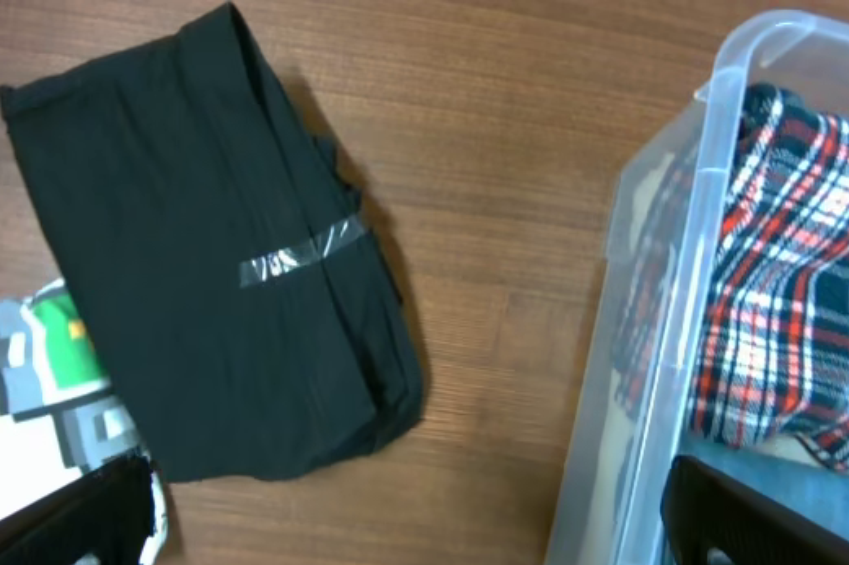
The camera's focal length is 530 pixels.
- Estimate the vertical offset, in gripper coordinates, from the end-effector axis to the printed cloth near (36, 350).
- Down: 8.4 centimetres
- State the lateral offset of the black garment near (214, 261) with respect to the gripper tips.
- Left: 10.7 centimetres
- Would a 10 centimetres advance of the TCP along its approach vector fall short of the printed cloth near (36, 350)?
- Yep
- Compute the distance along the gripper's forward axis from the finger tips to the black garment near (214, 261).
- 19.4 centimetres
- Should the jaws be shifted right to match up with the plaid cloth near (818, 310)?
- Yep
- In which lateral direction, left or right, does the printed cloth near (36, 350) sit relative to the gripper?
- Left
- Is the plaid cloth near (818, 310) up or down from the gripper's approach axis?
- Down
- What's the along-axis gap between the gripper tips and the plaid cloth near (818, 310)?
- 16.5 centimetres
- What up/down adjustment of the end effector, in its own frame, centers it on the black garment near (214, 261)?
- Down: 3.8 centimetres
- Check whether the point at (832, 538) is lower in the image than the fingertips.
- Yep
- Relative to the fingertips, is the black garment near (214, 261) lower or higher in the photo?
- Higher
